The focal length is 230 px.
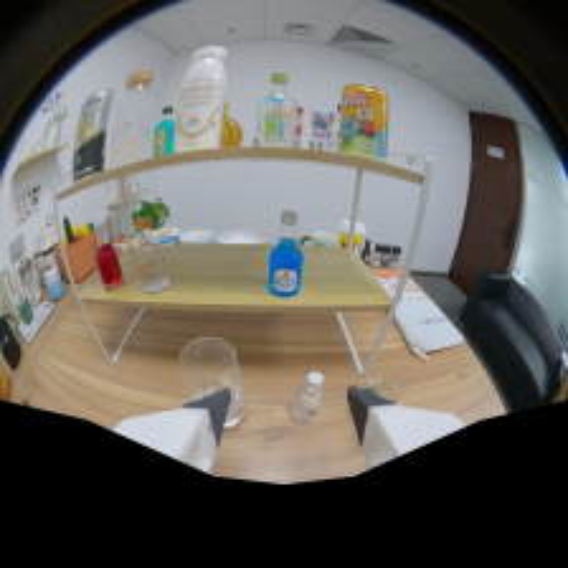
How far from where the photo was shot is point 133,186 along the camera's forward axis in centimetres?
118.3

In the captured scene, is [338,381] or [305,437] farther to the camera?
[338,381]

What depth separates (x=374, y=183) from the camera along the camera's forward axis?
1880 millimetres

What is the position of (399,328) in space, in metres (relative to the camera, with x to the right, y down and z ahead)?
(0.268, 0.100, 0.461)

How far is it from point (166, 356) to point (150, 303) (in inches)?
6.64

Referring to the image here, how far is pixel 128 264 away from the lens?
0.328 meters

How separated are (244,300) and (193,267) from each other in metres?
0.125

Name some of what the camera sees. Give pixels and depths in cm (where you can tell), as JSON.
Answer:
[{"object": "large white jug", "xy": [201, 95]}, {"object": "yellow can", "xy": [363, 120], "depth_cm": 16.5}, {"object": "white-framed shelf", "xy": [371, 163], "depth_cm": 17.7}, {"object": "red bottle", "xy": [110, 264], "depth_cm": 24.0}, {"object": "empty glass", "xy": [209, 371]}, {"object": "blue bottle", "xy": [287, 264], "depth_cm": 24.8}]

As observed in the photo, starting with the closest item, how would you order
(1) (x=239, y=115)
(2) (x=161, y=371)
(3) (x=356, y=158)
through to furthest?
(3) (x=356, y=158)
(2) (x=161, y=371)
(1) (x=239, y=115)

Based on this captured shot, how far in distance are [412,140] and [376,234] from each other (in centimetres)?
116.5

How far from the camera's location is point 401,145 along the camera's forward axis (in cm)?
166.5

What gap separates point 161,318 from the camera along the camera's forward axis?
44.7 cm

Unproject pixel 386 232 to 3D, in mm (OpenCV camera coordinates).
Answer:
(1098, -575, 2151)

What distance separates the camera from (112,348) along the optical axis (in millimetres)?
344

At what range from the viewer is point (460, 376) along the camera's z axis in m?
0.324

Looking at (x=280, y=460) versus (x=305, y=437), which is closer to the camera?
(x=280, y=460)

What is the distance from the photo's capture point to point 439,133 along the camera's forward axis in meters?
1.530

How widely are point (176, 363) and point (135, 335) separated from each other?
5.31 inches
